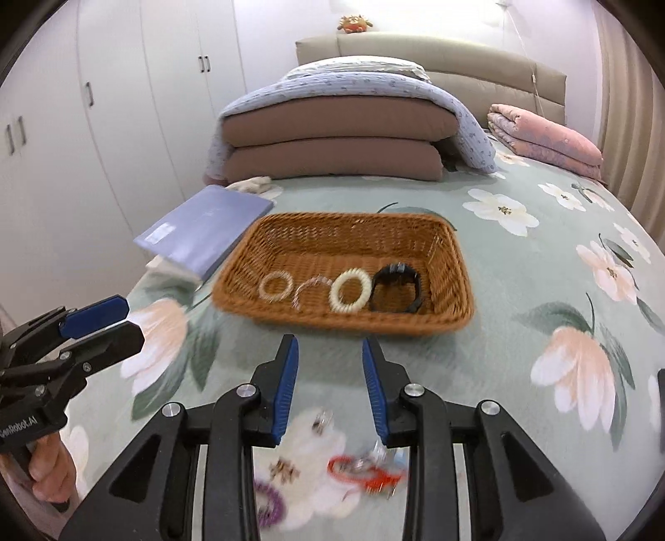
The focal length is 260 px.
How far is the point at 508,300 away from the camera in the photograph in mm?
296

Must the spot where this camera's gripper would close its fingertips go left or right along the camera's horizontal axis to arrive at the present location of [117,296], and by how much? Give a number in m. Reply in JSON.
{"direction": "left", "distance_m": 0.157}

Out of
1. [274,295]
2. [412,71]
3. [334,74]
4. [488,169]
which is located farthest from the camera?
[412,71]

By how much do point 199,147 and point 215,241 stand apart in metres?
1.247

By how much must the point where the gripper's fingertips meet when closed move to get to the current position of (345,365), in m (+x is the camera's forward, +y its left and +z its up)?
(0.135, -0.014, -0.058)

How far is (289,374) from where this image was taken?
0.314 ft

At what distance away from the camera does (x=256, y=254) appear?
0.354 meters

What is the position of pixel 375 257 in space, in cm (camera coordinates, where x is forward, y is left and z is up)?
(37.0, -6.4, 2.9)

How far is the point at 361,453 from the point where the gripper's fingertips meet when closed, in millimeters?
144

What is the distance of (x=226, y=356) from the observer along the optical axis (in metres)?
0.282

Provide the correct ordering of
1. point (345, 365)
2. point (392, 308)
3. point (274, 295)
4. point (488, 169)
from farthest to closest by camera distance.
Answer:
point (488, 169) → point (274, 295) → point (392, 308) → point (345, 365)

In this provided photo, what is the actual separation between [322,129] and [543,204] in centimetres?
62.7

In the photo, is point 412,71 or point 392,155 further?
point 412,71

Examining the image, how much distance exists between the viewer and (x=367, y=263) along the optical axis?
362 millimetres

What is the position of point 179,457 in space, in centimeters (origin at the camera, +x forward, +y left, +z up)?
(4.9, 4.3, -5.2)

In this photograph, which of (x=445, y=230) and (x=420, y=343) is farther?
(x=445, y=230)

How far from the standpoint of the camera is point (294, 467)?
0.187m

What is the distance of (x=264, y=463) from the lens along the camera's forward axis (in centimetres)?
18.9

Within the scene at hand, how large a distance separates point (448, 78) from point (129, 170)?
5.987ft

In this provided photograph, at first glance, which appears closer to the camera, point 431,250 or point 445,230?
point 445,230

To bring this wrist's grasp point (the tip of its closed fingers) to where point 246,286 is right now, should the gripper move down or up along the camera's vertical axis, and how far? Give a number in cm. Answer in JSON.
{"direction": "up", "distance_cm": 2.4}

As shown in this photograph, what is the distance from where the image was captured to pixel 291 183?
0.640 meters

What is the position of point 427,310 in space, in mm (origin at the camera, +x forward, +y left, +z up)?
(294, -117, -41)

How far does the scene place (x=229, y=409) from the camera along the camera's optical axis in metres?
0.067

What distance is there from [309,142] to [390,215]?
38.2 cm

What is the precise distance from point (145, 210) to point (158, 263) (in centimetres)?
84.6

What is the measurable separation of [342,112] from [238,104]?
0.921 feet
